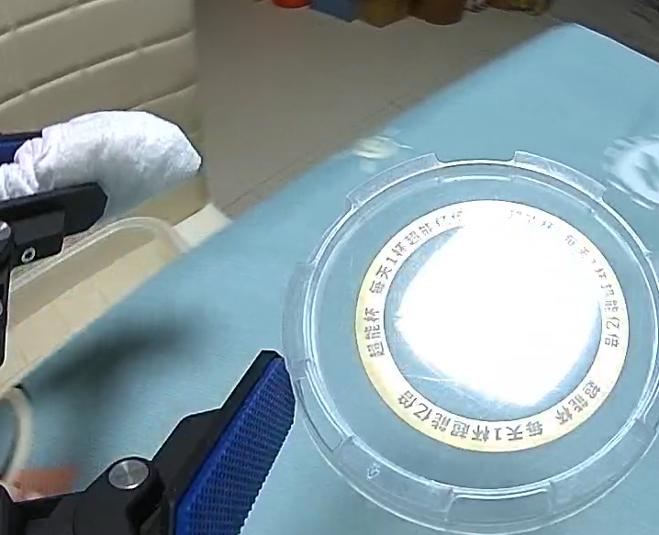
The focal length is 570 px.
Work out how far pixel (41, 309) is from pixel (233, 169). In mm, please. Tell me briefly. -> 1004 mm or so.
Does pixel (230, 286) lie beyond 200 mm of the camera? -> Yes
How far into the scene is pixel (653, 165), counting from the camera (mm)? Answer in a sentence. -> Its depth is about 338 mm.
In this picture, how far from the camera is pixel (233, 169) (mm)? Tell me briefly. -> 1503 mm from the camera.
Roughly how far is pixel (321, 70) from pixel (649, 17) in the actual scene (mm)? Tell me briefly. -> Just about 1928 mm.
What's the z-distance of pixel (326, 403) from the camera (mm)? Tell me briefly. -> About 117 mm.
